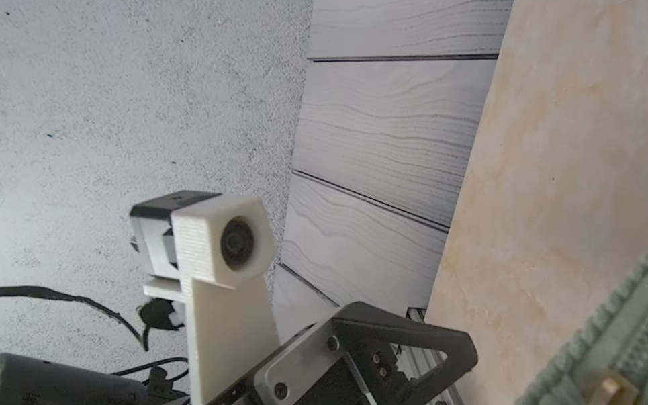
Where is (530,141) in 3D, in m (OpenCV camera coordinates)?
(0.203, -0.058, 0.423)

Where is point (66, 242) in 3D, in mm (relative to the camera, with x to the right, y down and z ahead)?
(-310, 56, 678)

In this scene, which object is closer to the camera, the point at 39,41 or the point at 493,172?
the point at 493,172

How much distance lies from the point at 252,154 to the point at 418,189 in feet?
0.74

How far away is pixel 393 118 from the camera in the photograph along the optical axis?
0.62m

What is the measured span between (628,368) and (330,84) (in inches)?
23.15

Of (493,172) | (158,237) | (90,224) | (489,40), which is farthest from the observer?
(90,224)

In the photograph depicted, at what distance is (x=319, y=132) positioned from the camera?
64.9cm

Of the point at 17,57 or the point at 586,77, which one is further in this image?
the point at 17,57

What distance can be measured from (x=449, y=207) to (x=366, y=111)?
16.9 cm

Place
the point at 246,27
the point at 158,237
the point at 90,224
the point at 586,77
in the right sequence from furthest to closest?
1. the point at 90,224
2. the point at 246,27
3. the point at 586,77
4. the point at 158,237

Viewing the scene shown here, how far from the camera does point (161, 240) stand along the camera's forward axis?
0.20 meters

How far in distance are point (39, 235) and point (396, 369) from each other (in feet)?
1.92

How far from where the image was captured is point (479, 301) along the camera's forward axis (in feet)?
1.52

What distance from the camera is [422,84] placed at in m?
0.60

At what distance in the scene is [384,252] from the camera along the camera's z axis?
679 mm

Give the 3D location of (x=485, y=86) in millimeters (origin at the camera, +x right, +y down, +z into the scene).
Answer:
(215, -142, 592)

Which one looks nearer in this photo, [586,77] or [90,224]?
[586,77]

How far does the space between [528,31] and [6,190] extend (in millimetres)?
620

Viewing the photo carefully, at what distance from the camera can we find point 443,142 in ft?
2.03

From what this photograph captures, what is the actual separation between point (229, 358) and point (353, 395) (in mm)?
64

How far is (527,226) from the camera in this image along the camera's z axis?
394mm

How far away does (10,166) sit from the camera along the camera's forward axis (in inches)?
25.32
